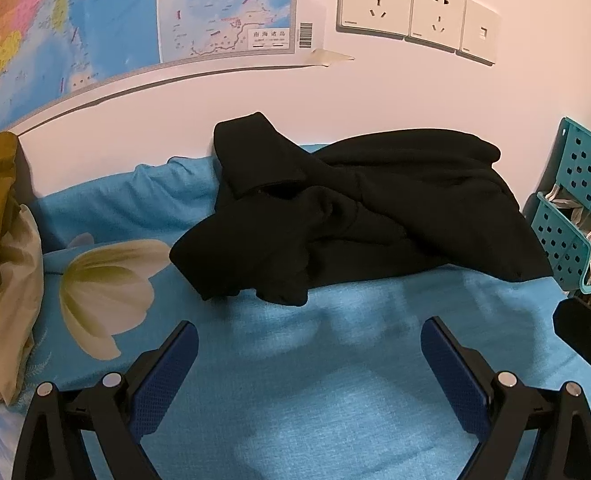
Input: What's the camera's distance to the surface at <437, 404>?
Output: Roughly 5.5 in from the viewpoint.
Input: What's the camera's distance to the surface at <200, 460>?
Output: Roughly 4.6 in from the viewpoint.
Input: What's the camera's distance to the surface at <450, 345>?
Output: Roughly 3.2 in from the viewpoint.
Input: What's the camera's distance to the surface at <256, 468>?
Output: Roughly 4.6 in from the viewpoint.
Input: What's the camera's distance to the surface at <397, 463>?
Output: Roughly 4.6 in from the viewpoint.
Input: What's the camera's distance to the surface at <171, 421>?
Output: Roughly 5.3 in from the viewpoint.
